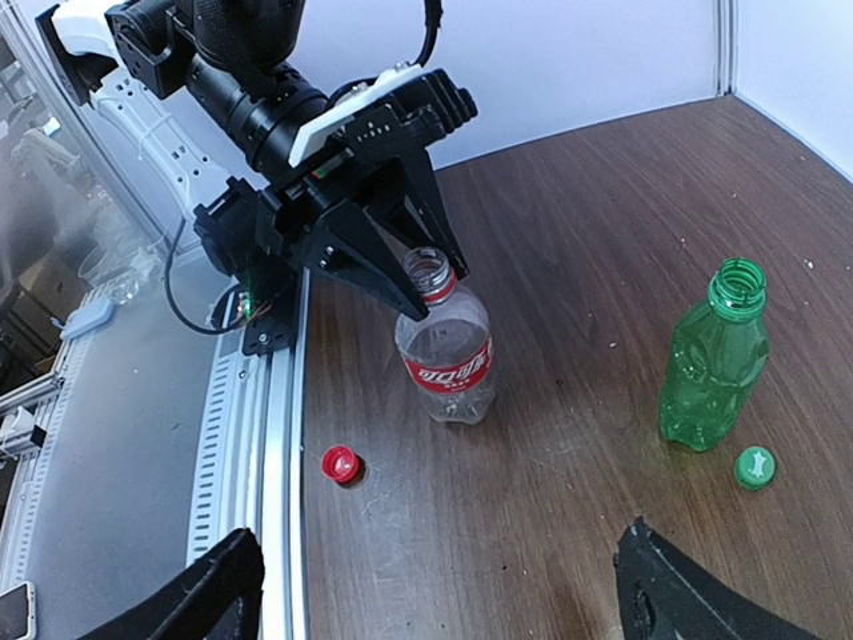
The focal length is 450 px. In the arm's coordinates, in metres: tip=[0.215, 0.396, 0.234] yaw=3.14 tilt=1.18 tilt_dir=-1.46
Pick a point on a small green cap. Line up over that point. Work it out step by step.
Small green cap: at (756, 463)
Going straight down, the gripper lands at: (528, 620)
Gap right in the picture ≈ 0.175 m
Gap up in the picture ≈ 0.072 m
Picture right, in the arm's axes = (cos(yaw), sin(yaw)) = (cos(3.14), sin(3.14)) = (-1.000, 0.002)
Picture up, in the arm's axes = (-sin(yaw), cos(yaw)) = (-0.002, -1.000)
Move = gap right * picture right + gap up * picture up = 0.175 * (-1.000, 0.002) + 0.072 * (-0.002, -1.000) = (-0.175, -0.072) m
New position = tip + move = (0.215, 0.396) + (-0.175, -0.072) = (0.040, 0.324) m
Distance to move = sqrt((-0.175)^2 + (-0.072)^2) = 0.189 m
Lined up before moving (within 0.02 m)? 0.189 >= 0.02, so no
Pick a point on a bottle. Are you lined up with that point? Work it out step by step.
Bottle: at (721, 346)
Going straight down, the gripper lands at: (528, 620)
Gap right in the picture ≈ 0.129 m
Gap up in the picture ≈ 0.104 m
Picture right, in the arm's axes = (cos(yaw), sin(yaw)) = (cos(3.14), sin(3.14)) = (-1.000, 0.002)
Picture up, in the arm's axes = (-sin(yaw), cos(yaw)) = (-0.002, -1.000)
Move = gap right * picture right + gap up * picture up = 0.129 * (-1.000, 0.002) + 0.104 * (-0.002, -1.000) = (-0.129, -0.104) m
New position = tip + move = (0.215, 0.396) + (-0.129, -0.104) = (0.086, 0.292) m
Distance to move = sqrt((-0.129)^2 + (-0.104)^2) = 0.166 m
Lined up (within 0.02 m)? 0.166 >= 0.02, so no
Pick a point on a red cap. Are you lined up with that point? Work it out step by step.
Red cap: at (341, 466)
Going straight down, the gripper lands at: (528, 620)
Gap right in the picture ≈ -0.138 m
Gap up in the picture ≈ 0.130 m
Picture right, in the arm's axes = (cos(yaw), sin(yaw)) = (cos(3.14), sin(3.14)) = (-1.000, 0.002)
Picture up, in the arm's axes = (-sin(yaw), cos(yaw)) = (-0.002, -1.000)
Move = gap right * picture right + gap up * picture up = -0.138 * (-1.000, 0.002) + 0.130 * (-0.002, -1.000) = (0.138, -0.130) m
New position = tip + move = (0.215, 0.396) + (0.138, -0.130) = (0.353, 0.266) m
Distance to move = sqrt(0.138^2 + (-0.130)^2) = 0.190 m
Lined up (within 0.02 m)? 0.190 >= 0.02, so no
